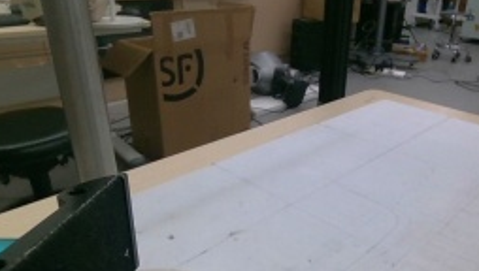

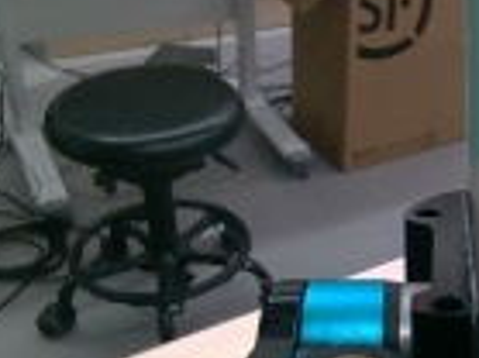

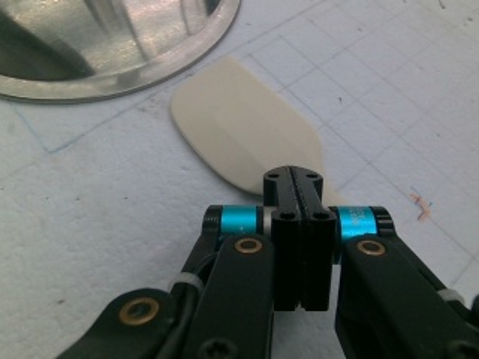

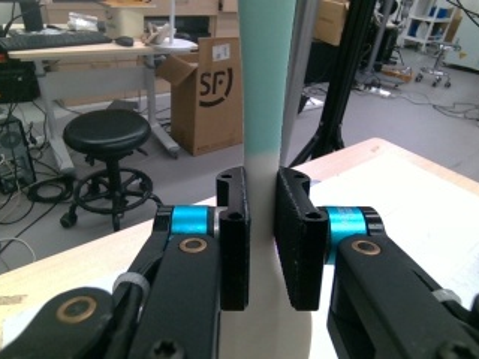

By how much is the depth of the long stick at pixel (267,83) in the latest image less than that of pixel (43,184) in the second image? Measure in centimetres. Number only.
168.9
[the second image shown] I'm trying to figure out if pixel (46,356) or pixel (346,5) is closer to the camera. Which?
pixel (46,356)
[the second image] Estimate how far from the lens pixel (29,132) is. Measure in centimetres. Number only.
195.5
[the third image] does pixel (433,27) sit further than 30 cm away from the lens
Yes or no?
no
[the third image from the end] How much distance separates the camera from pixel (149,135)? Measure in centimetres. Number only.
120.7
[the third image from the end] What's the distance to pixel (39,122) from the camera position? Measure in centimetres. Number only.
199.7
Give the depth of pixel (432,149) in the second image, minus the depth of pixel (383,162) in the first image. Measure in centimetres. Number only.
149.6
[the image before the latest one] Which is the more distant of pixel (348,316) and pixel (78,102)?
pixel (78,102)
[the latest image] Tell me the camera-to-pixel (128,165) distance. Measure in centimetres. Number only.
173.8
